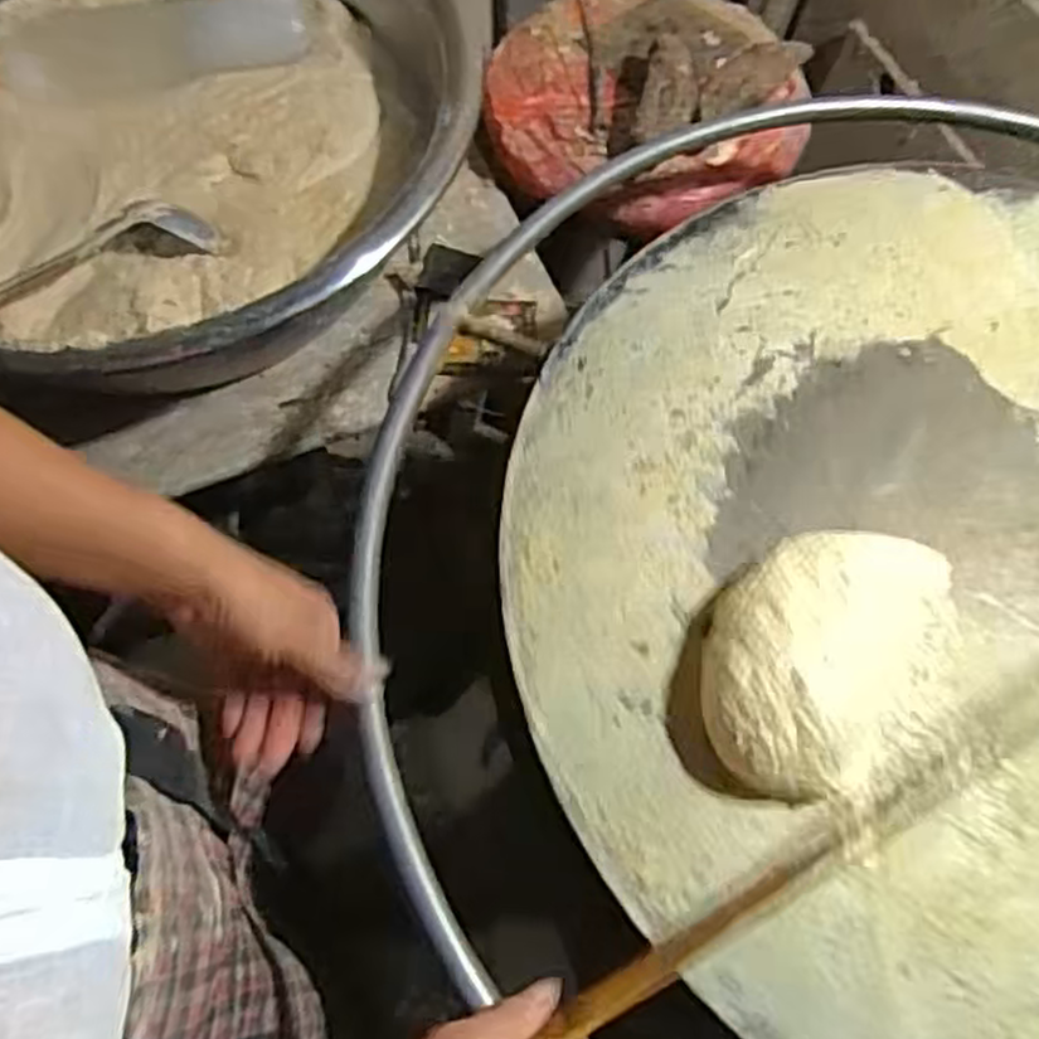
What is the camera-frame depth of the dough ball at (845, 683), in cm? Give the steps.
Edge pixels: (829, 530), (829, 800)
Actual span across the view ≈ 14.9 cm
Span in the image = 800 - 530 = 270 px
Focal length ≈ 940 px
Distance from the camera = focal length · actual span / span in the image = 940 · 14.9 / 270 = 51.9 cm
